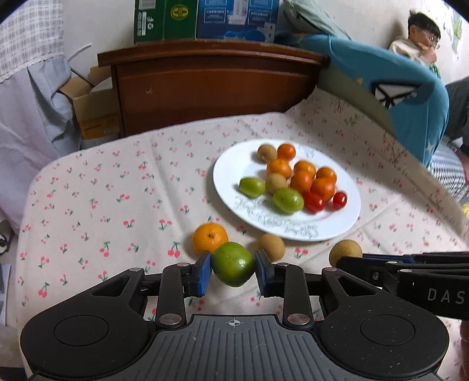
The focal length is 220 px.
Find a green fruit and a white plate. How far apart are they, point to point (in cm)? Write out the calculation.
Green fruit: pixel (232, 262), depth ≈ 13.6 cm
White plate: pixel (236, 163), depth ≈ 30.5 cm
Offset in the image plane ≈ 9.3 cm
Depth offset = 30.5 - 13.6 = 16.9 cm
Total distance = sqrt(offset in the image plane^2 + depth offset^2) = sqrt(9.3^2 + 16.9^2) = 19.3 cm
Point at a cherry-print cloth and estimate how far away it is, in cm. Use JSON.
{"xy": [114, 207], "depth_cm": 23.9}
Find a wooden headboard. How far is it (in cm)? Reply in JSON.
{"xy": [179, 81], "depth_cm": 37.0}
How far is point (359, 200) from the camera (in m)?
0.27
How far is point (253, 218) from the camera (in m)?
0.23
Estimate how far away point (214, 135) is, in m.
0.37
